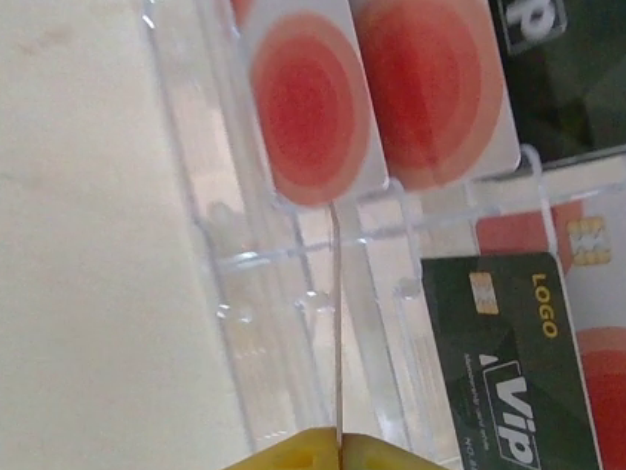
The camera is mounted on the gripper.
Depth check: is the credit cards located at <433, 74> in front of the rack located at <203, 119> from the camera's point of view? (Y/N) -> Y.
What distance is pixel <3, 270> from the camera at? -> 7.8 inches.
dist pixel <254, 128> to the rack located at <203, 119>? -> 0.7 inches.
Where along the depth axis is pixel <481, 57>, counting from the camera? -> 5.3 inches.
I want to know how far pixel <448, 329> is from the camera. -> 6.6 inches.
